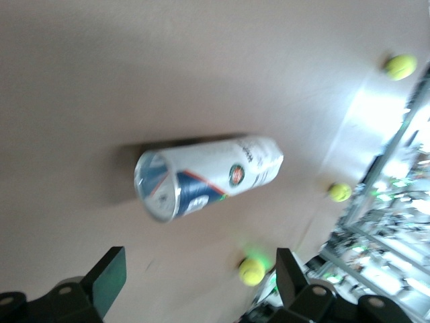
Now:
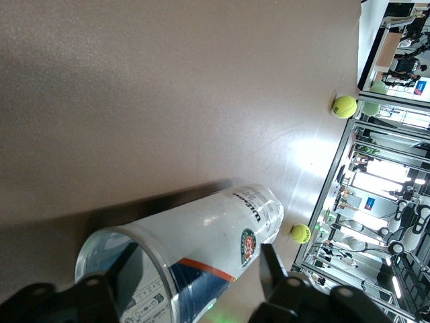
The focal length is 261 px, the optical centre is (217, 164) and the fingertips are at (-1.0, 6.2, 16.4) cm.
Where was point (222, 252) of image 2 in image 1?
[213, 173]
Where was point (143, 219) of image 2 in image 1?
[172, 148]
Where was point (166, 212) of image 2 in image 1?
[187, 146]
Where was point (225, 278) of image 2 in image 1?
[213, 188]
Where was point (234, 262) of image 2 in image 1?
[222, 181]
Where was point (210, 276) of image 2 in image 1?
[201, 184]
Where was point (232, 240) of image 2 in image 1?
[223, 168]
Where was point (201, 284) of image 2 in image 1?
[195, 186]
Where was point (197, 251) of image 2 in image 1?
[195, 168]
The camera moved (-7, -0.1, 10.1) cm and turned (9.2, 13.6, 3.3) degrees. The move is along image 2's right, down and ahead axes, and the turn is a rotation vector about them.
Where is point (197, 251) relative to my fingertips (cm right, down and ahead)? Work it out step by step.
Match in image 1: (195, 168)
Lens distortion: small
Corrected for the turn = (195, 168) rotated by (-9.2, -13.6, -3.3) degrees = (131, 215)
Disparity in x = 131 − 197 = -66 px
Pixels from centre = 131 − 217 = -86 px
Depth = (focal length × move right − pixels from centre × move ahead) / disparity = (261 × (-7) − (-86) × 10.1) / (-66) = (-1827 − (-868.6)) / (-66) = -958.4 / (-66) = 14.5 cm
Right of the camera = (x − centre x) × depth / focal length = (197 − 217) × 14.5 / 261 = -1.1 cm
Down from the camera = (y − centre y) × depth / focal length = (251 − 164) × 14.5 / 261 = 4.8 cm
From the fingertips = (right, down, depth) − fingertips = (-1.1, 4.8, 14.5) − (-1.0, 6.2, 16.4) = (-0.1, -1.4, -1.9) cm
If I closed now, would that point be between the fingertips? maybe
